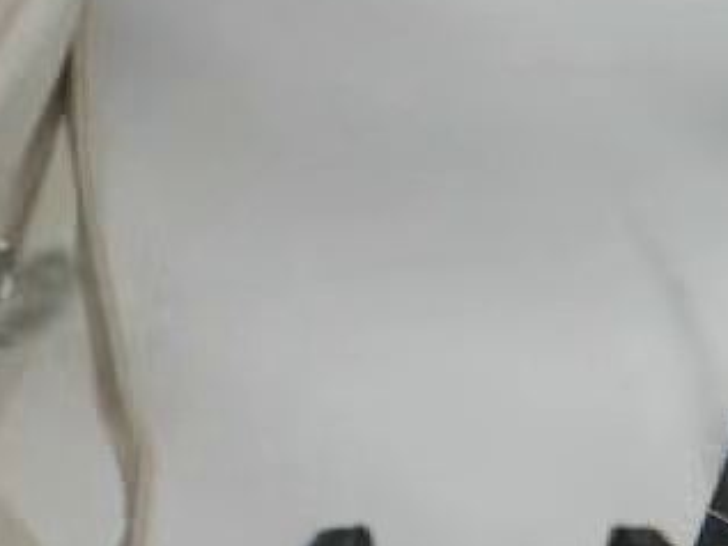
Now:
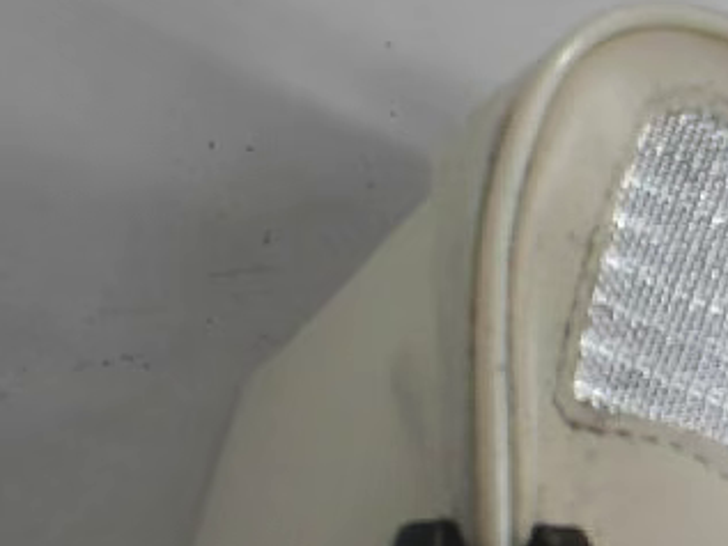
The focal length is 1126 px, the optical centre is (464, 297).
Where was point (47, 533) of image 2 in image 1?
out of view
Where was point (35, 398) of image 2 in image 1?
out of view
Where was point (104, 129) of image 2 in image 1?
out of view
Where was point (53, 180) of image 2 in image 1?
out of view
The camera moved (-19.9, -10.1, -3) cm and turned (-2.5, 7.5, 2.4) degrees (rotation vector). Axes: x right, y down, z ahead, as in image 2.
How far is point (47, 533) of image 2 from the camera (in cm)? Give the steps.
Match in image 1: out of view, so can't triangulate
Estimated depth ≈ 25.5 cm
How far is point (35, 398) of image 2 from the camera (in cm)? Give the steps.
Match in image 1: out of view, so can't triangulate
Estimated depth ≈ 26.2 cm
